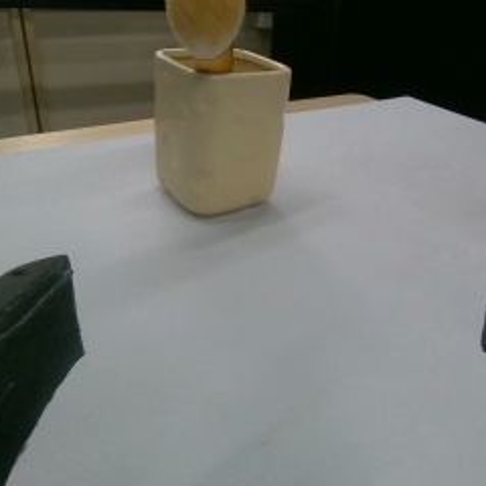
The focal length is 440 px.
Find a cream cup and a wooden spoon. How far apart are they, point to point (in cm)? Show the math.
Cream cup: pixel (221, 130), depth: about 29.9 cm
Wooden spoon: pixel (205, 25), depth: about 23.7 cm
Difference across the image: about 4.2 cm
Depth difference = 29.9 - 23.7 = 6.2 cm
Straight-line distance = sqrt(difference across the image^2 + depth difference^2) = sqrt(4.2^2 + 6.2^2) = 7.5 cm
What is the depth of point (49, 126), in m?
1.456
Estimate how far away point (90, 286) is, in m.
0.264
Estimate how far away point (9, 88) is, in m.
1.317
